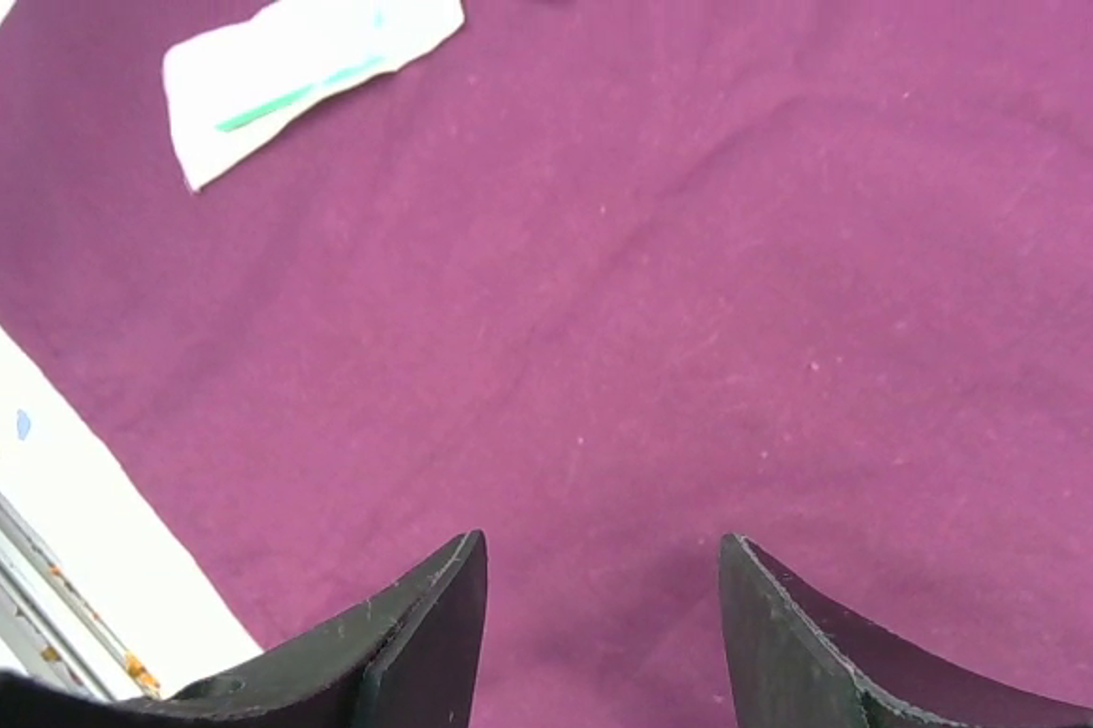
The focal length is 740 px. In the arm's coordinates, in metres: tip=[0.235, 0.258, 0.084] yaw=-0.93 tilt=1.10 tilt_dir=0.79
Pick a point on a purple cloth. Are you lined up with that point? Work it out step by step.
Purple cloth: pixel (633, 281)
Spot straight below the gripper: (672, 571)
Offset right in the picture ≈ -0.010 m
Offset up in the picture ≈ 0.089 m
Picture right, in the arm's axes = (cos(yaw), sin(yaw)) = (cos(-0.93), sin(-0.93)) = (0.598, -0.802)
Picture up, in the arm's axes = (-sin(yaw), cos(yaw)) = (0.802, 0.598)
Move = offset right × picture right + offset up × picture up = -0.010 × (0.598, -0.802) + 0.089 × (0.802, 0.598) = (0.065, 0.061) m
Goal = tip + move = (0.235, 0.258) + (0.065, 0.061) = (0.300, 0.319) m
Distance to move = √(0.065² + 0.061²) = 0.089 m
Lined up (within 0.02 m)? 0.089 ≥ 0.02, so no
